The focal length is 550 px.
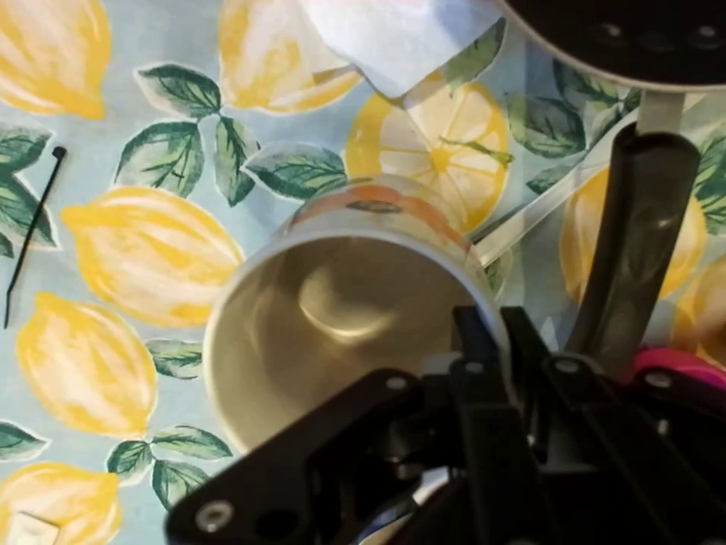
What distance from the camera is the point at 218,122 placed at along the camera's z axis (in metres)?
0.254

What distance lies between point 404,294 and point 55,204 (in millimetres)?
172

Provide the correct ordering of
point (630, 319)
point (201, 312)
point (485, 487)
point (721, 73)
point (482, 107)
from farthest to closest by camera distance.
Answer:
1. point (201, 312)
2. point (482, 107)
3. point (630, 319)
4. point (721, 73)
5. point (485, 487)

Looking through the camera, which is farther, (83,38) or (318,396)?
(83,38)

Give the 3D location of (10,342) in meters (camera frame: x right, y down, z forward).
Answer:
(-0.183, 0.037, 0.299)

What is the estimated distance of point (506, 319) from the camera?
0.510 feet

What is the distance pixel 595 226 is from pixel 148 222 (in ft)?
0.703

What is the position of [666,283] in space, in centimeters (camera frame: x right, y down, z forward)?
(15.1, 0.5, 26.9)

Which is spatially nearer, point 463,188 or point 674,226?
point 674,226

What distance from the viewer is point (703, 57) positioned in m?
0.173

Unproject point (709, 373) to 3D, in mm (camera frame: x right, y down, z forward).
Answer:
(160, 47, 247)

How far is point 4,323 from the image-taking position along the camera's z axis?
29.5cm

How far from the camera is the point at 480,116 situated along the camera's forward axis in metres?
0.247

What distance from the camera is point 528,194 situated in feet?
0.846

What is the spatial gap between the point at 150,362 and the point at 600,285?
22.7 centimetres

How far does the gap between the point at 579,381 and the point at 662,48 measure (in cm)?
12.4

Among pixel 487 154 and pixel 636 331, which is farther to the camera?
pixel 487 154

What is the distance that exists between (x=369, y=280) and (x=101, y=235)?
136 millimetres

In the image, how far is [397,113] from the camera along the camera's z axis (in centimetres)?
24.8

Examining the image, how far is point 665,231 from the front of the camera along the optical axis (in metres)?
0.188

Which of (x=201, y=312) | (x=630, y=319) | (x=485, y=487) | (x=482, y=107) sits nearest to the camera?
(x=485, y=487)

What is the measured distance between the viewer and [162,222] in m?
0.272

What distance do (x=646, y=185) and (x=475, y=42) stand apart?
100 mm
